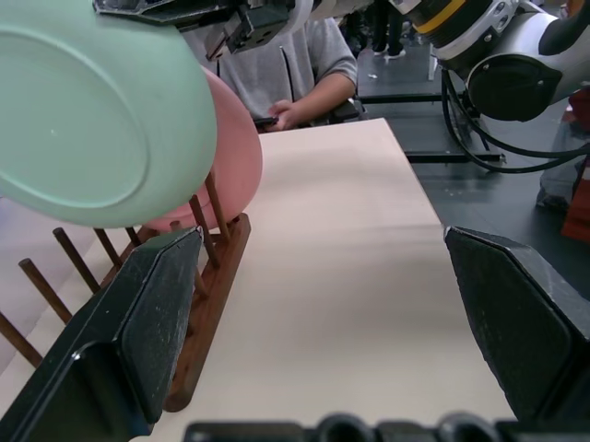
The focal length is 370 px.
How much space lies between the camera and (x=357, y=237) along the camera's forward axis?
0.377 m

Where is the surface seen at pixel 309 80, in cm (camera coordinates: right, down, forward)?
(3.9, -39.5, 100.6)

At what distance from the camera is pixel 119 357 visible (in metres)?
0.059

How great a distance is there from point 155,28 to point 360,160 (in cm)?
36.9

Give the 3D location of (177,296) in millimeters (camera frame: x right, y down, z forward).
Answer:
(-27, 17, 82)

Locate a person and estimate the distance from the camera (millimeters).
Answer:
(289, 78), 988 millimeters

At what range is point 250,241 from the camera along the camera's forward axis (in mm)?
395

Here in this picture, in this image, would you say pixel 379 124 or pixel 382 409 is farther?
pixel 379 124

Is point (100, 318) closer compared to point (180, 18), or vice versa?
point (100, 318)

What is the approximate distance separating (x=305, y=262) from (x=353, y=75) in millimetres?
815

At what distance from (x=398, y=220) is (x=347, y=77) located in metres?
0.731

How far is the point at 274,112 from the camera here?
957 millimetres

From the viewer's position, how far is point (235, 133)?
0.335m

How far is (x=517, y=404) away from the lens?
0.072m

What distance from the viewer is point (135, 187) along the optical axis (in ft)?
0.733

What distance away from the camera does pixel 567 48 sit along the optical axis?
0.260m

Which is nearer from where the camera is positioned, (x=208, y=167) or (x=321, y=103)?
(x=208, y=167)

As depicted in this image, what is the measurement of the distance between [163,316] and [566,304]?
0.246ft
